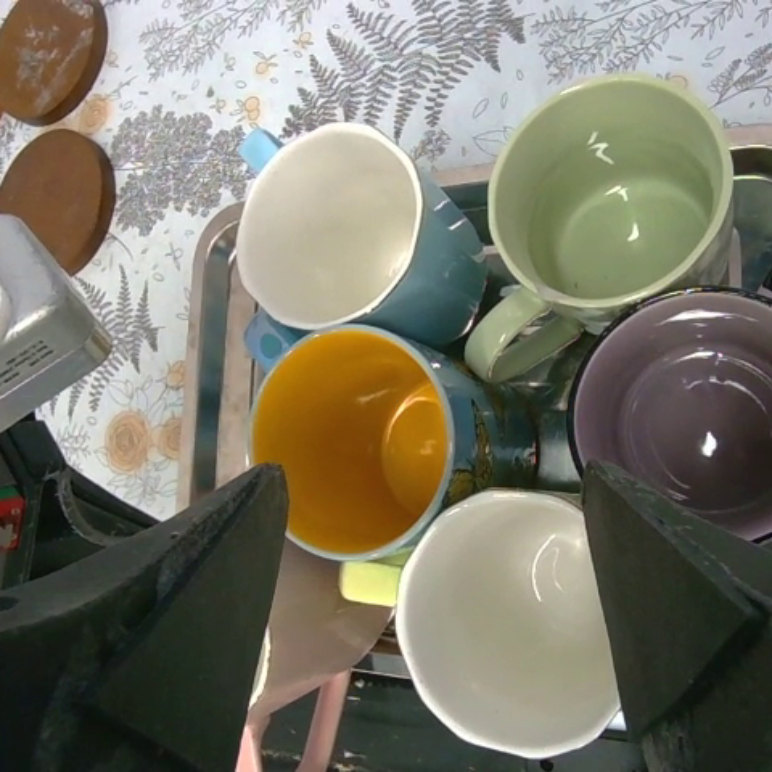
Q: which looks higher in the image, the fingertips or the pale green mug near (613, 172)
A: the pale green mug near (613, 172)
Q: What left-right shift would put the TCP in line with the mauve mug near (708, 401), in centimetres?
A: 11.8 to the right
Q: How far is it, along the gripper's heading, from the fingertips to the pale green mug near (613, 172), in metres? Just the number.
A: 0.200
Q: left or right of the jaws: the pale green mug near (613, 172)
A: right
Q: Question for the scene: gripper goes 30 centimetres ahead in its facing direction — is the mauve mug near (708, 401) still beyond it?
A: no
